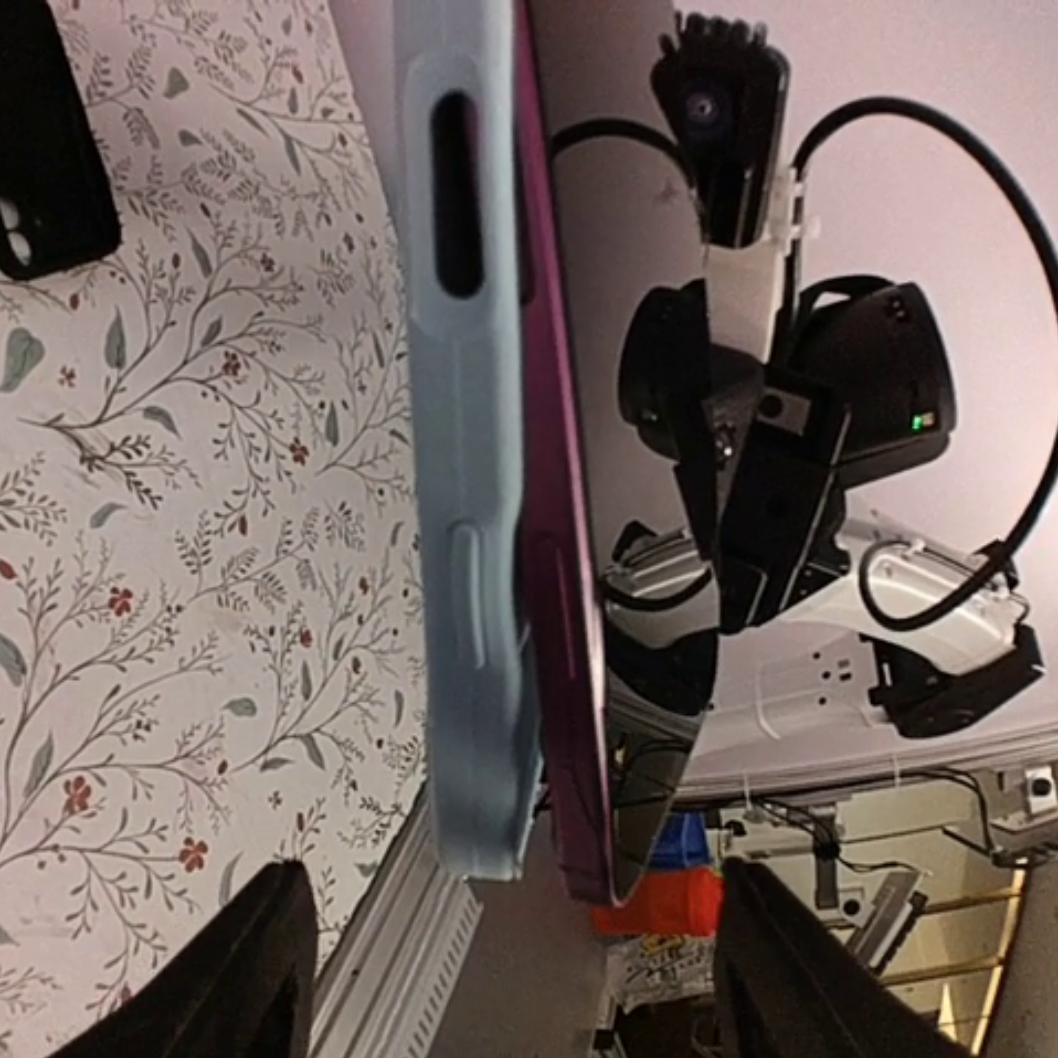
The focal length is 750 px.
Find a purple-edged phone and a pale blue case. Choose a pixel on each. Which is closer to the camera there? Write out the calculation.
Purple-edged phone: pixel (555, 542), depth ≈ 8.4 cm
Pale blue case: pixel (453, 43), depth ≈ 5.9 cm
Comparison: 5.9 < 8.4
Answer: pale blue case
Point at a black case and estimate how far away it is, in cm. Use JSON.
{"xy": [29, 153], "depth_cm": 26.5}
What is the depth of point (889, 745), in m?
0.774
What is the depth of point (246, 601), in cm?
38.8
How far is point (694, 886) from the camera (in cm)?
81.8
